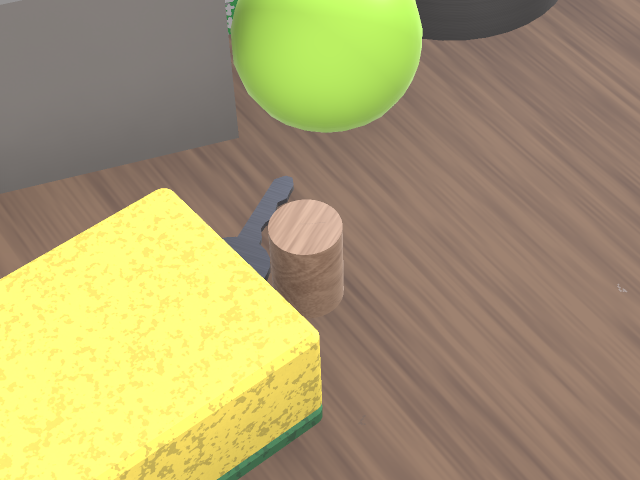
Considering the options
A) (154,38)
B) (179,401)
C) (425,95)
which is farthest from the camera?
(425,95)

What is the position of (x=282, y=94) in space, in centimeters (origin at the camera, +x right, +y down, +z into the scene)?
(-1.2, -4.7, 41.1)

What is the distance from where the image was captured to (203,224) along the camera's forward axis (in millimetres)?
362

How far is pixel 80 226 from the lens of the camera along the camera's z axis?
0.416m

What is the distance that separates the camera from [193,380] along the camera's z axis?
1.068 ft

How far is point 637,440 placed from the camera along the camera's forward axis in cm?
35.7

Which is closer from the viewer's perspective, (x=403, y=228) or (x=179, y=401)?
(x=179, y=401)

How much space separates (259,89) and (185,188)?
0.042 metres

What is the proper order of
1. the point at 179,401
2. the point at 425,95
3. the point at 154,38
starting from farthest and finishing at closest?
1. the point at 425,95
2. the point at 154,38
3. the point at 179,401

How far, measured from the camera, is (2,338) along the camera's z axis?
0.336 meters

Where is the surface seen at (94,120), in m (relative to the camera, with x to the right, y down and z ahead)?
(-0.074, -0.039, 0.416)

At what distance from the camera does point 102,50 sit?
1.302ft

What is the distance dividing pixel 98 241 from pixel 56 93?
0.069 m

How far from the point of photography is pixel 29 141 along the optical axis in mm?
414

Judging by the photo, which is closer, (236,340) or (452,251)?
(236,340)

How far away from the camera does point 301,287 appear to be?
1.239 ft

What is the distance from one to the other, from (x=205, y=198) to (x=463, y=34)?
120 mm

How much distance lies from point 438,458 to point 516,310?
58mm

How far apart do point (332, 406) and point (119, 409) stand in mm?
72

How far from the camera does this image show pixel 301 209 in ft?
1.241

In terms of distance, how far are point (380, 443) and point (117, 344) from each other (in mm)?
80

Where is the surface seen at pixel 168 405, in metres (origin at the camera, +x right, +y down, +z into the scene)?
(-0.038, 0.042, 0.321)

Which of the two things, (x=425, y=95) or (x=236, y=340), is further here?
(x=425, y=95)
